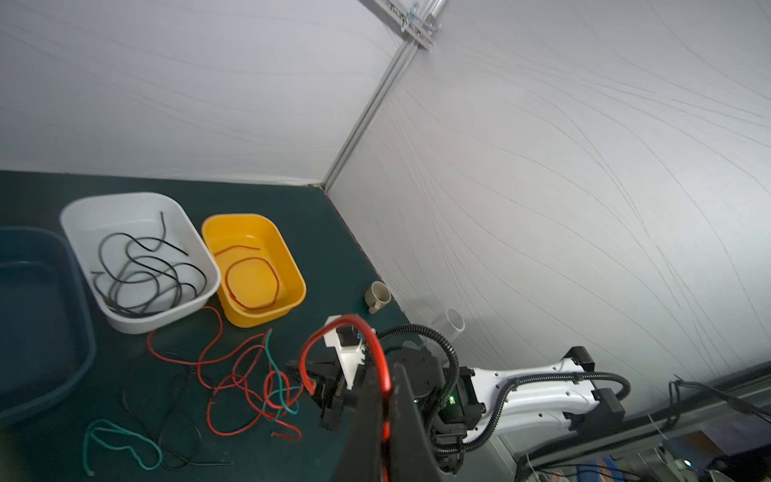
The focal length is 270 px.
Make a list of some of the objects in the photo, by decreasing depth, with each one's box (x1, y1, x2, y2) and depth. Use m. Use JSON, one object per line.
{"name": "beige mug", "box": [364, 281, 392, 314], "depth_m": 0.779}
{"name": "white plastic cup", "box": [429, 308, 465, 343], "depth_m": 0.636}
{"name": "yellow plastic bin", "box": [202, 214, 306, 328], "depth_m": 0.621}
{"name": "black cord", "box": [91, 212, 208, 318], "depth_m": 0.487}
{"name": "white plastic bin", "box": [60, 192, 221, 334], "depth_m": 0.463}
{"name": "black cord", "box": [121, 352, 233, 470], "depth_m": 0.406}
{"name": "green cord", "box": [82, 419, 163, 476], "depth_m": 0.344}

